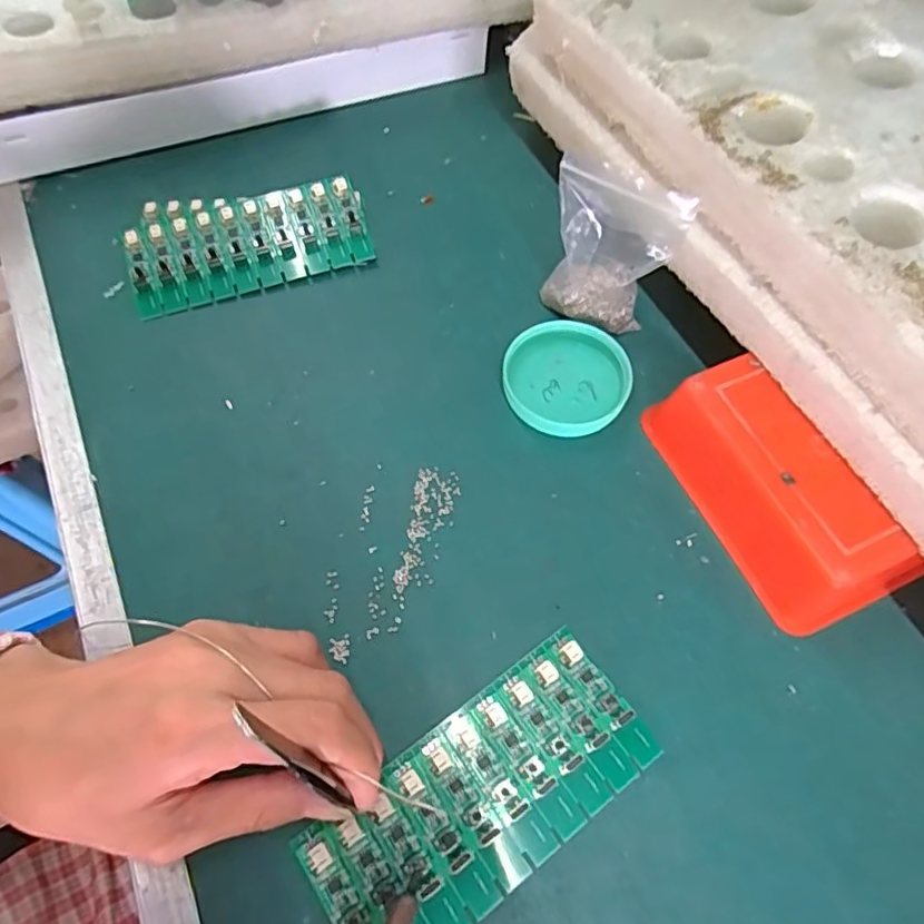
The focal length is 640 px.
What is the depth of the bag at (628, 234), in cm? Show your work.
Opposite edges: (633, 175), (572, 319)
Real size ≈ 8.2 cm
Size in the image = √((633 − 572)² + (319 − 175)²) = 156 px
Depth = focal length × real size / size in the image = 640 × 8.2 / 156 = 33.6 cm
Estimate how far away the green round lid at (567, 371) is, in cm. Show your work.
Opposite edges: (502, 379), (633, 379)
Real size ≈ 7.1 cm
Size in the image = 633 − 502 = 131 px
Depth = focal length × real size / size in the image = 640 × 7.1 / 131 = 34.7 cm
